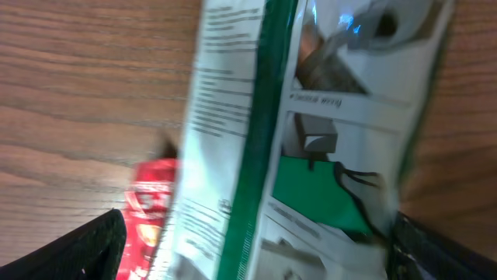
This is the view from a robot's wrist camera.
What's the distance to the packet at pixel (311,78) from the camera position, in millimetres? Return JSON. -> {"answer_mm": 135}
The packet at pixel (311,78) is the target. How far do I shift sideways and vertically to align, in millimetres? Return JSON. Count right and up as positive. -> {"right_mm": 35, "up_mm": 44}
